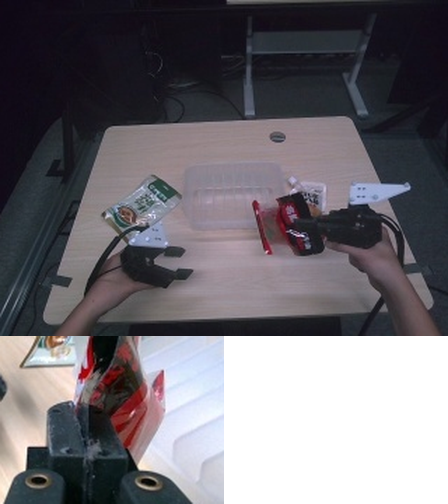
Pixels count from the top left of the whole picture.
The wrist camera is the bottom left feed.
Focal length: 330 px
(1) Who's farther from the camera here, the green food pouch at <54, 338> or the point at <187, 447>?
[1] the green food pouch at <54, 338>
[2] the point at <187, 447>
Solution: 1
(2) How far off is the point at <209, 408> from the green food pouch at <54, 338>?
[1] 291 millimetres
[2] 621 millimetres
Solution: 1
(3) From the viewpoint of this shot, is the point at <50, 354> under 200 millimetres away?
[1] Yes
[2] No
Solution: 2
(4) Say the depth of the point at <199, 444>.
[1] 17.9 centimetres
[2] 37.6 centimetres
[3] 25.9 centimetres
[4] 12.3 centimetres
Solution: 3
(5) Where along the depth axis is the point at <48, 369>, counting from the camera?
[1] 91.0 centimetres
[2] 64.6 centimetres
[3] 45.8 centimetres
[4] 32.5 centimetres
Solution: 3
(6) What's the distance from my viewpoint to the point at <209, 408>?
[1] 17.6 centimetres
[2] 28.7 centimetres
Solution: 2
